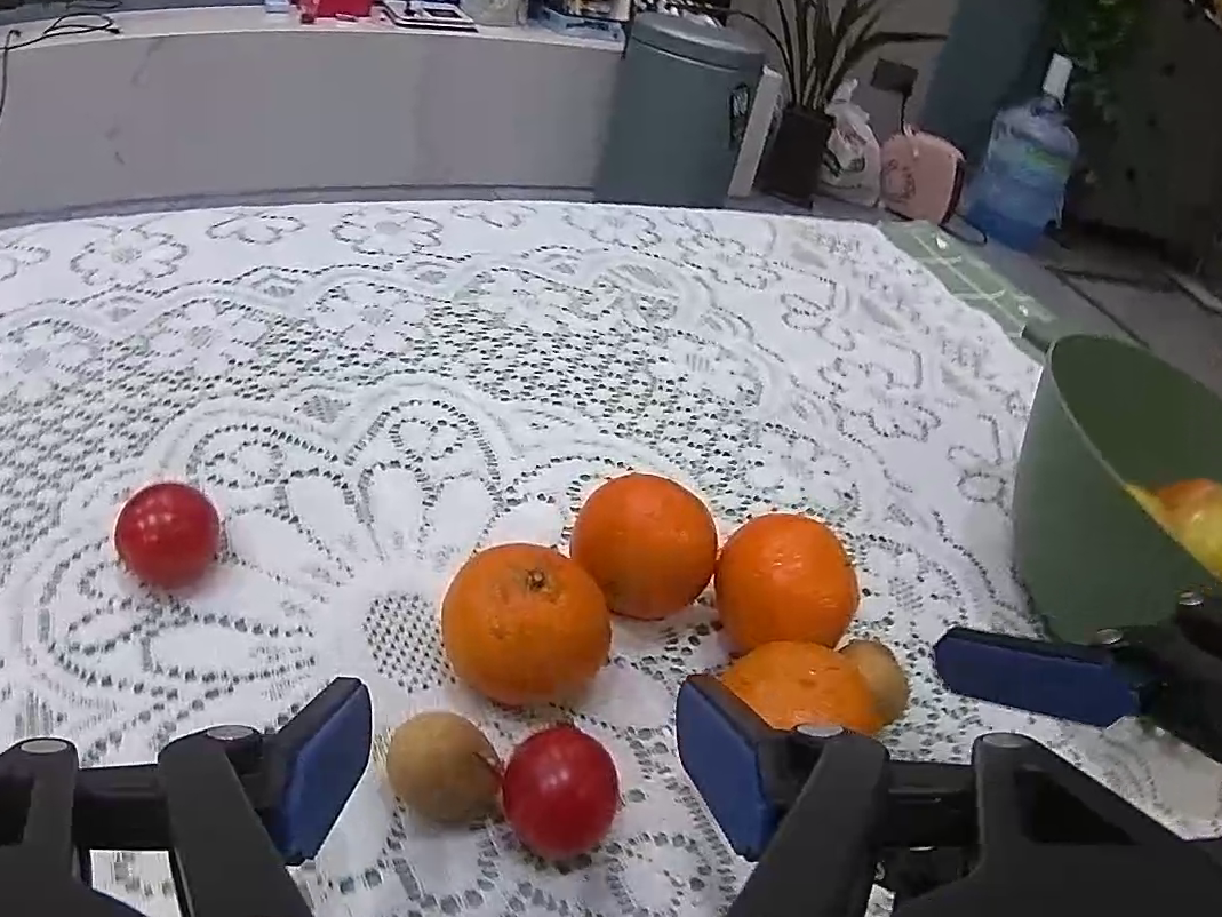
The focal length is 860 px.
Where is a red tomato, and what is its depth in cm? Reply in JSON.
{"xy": [558, 778], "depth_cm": 19.1}
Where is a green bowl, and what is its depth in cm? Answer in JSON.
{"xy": [1117, 416], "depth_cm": 34.0}
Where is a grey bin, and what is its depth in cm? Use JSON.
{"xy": [685, 76], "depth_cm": 132.6}
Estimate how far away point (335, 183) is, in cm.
147.7
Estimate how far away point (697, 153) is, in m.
1.422
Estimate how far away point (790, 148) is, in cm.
181.0
